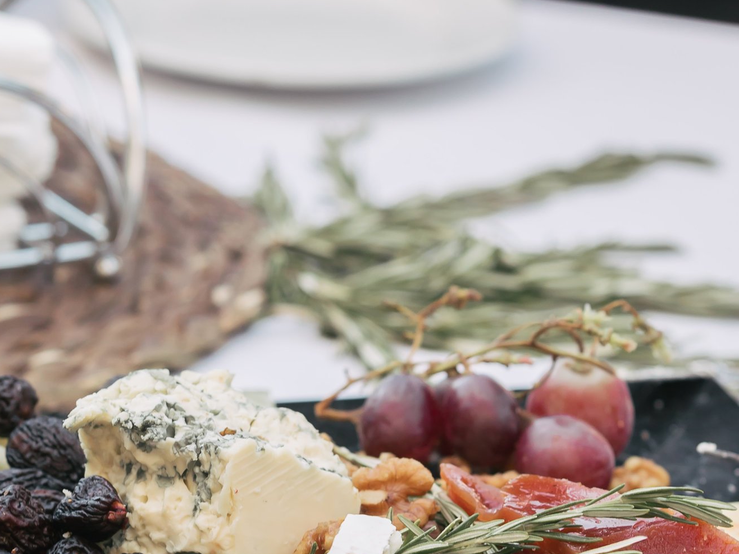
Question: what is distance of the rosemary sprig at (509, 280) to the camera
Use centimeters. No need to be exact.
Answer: 127

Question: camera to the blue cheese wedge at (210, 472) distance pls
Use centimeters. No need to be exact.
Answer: 95

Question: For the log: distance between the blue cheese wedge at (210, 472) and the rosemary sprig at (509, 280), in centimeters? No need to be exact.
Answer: 34

